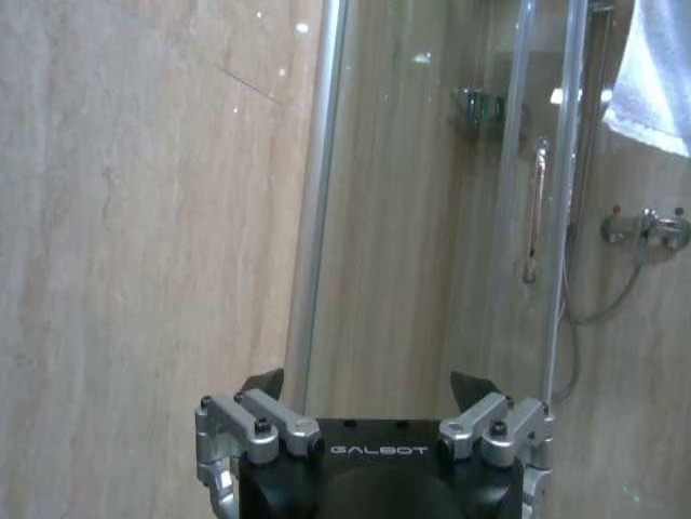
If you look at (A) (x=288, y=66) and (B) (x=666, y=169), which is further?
(B) (x=666, y=169)

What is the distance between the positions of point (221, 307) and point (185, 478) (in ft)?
0.713

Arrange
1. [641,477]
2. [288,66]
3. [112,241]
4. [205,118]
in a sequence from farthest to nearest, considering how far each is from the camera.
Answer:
1. [641,477]
2. [288,66]
3. [205,118]
4. [112,241]

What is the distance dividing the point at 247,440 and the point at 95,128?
0.464m

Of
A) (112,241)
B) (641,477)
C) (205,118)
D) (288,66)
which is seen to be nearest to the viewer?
(112,241)

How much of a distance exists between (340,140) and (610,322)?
0.969 m

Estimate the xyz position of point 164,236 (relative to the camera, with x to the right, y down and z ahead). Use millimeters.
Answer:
(-276, -27, 517)

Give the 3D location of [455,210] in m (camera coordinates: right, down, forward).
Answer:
(0.166, -0.061, 0.566)

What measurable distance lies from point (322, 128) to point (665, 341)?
108.4cm

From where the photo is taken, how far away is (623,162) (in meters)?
1.114

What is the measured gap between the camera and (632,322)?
1.065m

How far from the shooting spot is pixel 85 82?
1.409ft

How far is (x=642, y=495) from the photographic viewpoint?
1004mm

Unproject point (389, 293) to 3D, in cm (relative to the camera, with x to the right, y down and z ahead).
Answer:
(6.6, 4.3, 62.0)

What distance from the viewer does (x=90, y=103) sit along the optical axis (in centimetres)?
43.5

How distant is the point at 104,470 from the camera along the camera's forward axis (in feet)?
1.577

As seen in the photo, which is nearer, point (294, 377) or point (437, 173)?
point (437, 173)

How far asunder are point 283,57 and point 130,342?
0.447 m

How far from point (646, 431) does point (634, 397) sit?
7.4cm

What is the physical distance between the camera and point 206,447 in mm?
146

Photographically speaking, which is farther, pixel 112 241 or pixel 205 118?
pixel 205 118

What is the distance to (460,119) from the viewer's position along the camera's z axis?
57.7 cm

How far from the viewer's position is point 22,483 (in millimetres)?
416
